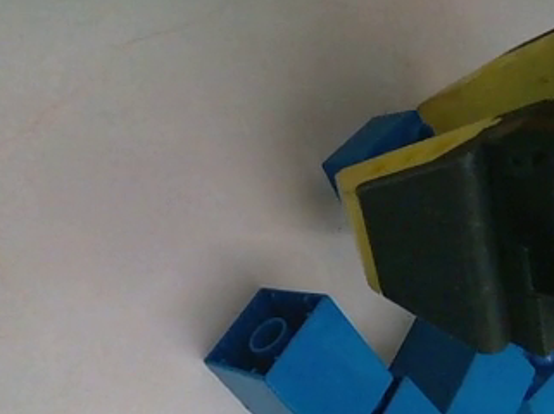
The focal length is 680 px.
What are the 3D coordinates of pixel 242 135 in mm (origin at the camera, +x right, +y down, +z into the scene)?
(-12, -23, 219)

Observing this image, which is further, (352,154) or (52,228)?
(352,154)

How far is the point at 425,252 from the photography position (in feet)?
0.60

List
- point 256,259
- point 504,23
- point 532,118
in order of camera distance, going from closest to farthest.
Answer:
point 532,118
point 256,259
point 504,23

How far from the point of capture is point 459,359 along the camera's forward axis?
0.781 ft

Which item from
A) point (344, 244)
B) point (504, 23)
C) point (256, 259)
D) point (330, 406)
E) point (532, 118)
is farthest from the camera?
point (504, 23)

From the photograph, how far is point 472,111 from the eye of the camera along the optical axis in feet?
0.79

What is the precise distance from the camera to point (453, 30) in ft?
0.93

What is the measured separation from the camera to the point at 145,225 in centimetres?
19.6

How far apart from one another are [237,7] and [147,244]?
8.1 cm

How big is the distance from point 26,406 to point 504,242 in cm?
12.9

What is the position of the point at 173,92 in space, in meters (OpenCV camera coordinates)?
(-0.031, -0.034, 0.204)

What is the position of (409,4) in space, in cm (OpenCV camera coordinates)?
(4.8, -7.5, 26.7)

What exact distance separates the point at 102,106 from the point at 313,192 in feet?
0.26

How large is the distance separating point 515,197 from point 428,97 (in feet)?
0.37

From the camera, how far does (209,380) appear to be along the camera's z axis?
0.682 ft

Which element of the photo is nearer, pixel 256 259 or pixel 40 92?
pixel 40 92

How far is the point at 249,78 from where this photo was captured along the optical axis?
22.1 cm

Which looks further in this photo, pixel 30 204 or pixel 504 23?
pixel 504 23

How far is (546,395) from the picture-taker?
25.9 cm

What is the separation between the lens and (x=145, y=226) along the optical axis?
0.644 ft

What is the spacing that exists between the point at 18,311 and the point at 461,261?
115 millimetres
